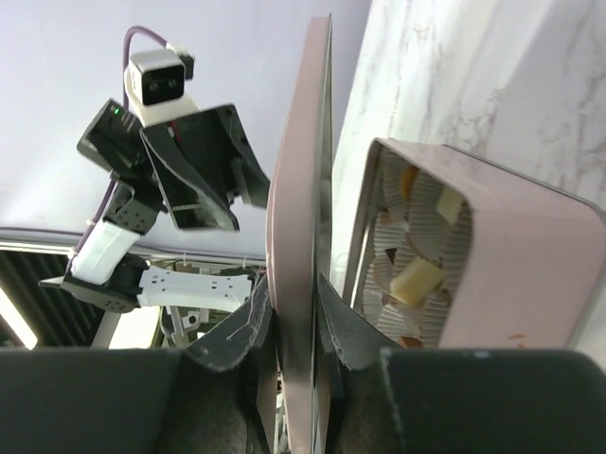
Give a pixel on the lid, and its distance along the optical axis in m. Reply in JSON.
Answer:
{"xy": [303, 189], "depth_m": 0.105}

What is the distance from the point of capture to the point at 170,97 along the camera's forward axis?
35.2 centimetres

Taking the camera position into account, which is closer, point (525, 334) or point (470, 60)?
point (525, 334)

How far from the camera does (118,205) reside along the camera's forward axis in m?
0.447

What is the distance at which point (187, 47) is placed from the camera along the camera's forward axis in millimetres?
676

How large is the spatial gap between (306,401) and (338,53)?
0.677 m

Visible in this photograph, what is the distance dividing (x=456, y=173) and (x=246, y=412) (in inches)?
6.41

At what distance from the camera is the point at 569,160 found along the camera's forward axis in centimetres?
16.8

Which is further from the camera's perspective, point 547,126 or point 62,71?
point 62,71

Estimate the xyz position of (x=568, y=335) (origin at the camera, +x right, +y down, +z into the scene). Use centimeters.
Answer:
(11.5, 4.6, 15.7)

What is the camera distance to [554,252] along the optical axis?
0.141 meters

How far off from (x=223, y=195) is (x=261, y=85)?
43.0cm

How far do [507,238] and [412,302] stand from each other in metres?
0.136

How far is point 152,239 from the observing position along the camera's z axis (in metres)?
1.035

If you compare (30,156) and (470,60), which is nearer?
(470,60)

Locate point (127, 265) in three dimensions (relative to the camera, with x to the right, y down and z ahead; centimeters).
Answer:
(-29.9, 6.4, 63.6)

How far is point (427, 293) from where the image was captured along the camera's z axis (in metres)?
0.262

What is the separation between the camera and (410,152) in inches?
8.93

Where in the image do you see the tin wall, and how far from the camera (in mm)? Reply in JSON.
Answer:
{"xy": [530, 266], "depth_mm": 142}
